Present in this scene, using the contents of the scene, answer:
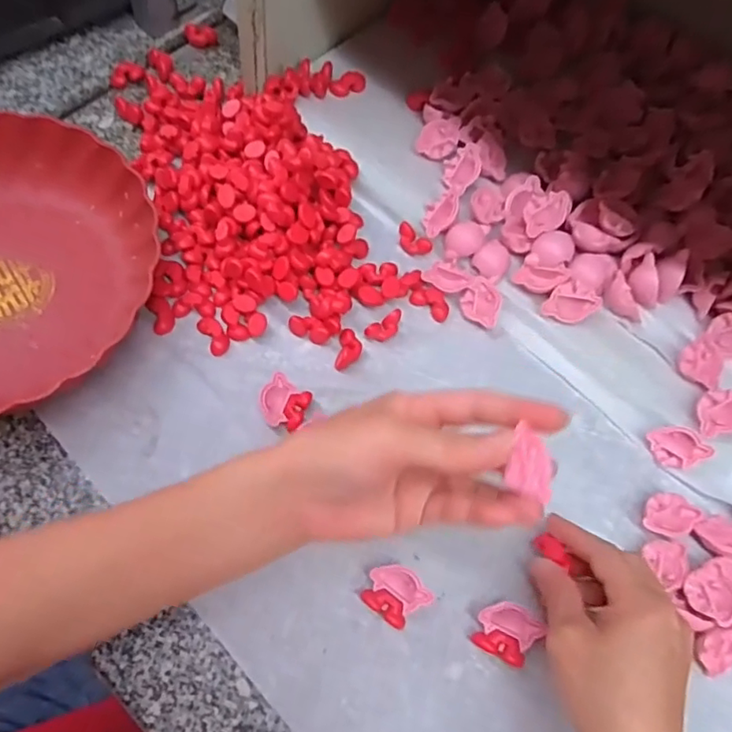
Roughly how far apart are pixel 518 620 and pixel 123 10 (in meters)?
0.608

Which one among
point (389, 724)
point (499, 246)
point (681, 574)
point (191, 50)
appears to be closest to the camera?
point (389, 724)

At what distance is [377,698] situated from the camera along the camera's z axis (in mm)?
315

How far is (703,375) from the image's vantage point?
41.6 cm

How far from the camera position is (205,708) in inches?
11.70

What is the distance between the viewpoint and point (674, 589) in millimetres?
358

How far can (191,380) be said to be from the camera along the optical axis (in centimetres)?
38.9

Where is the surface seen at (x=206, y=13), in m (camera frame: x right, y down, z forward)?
(-0.156, -0.332, 0.561)

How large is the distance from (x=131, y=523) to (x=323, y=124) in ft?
1.244

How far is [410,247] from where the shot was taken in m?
0.461

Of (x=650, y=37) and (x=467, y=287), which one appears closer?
(x=467, y=287)

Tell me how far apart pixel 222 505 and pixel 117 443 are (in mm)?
149

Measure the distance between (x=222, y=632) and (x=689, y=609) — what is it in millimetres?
284

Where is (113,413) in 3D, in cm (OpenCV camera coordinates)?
(-17.6, 3.3, 36.9)

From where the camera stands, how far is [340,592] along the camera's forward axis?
1.115ft

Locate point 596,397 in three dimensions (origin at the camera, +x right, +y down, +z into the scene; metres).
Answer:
(0.162, 0.026, 0.426)

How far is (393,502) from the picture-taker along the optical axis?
27.9 centimetres

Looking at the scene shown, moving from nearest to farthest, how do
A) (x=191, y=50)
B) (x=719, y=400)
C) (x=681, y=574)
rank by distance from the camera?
(x=681, y=574) → (x=719, y=400) → (x=191, y=50)

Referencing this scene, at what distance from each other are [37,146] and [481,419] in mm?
391

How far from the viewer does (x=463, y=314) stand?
0.439 meters

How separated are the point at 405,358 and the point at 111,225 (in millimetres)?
249

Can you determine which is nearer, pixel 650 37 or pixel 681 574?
pixel 681 574

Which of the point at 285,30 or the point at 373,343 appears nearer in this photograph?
the point at 373,343
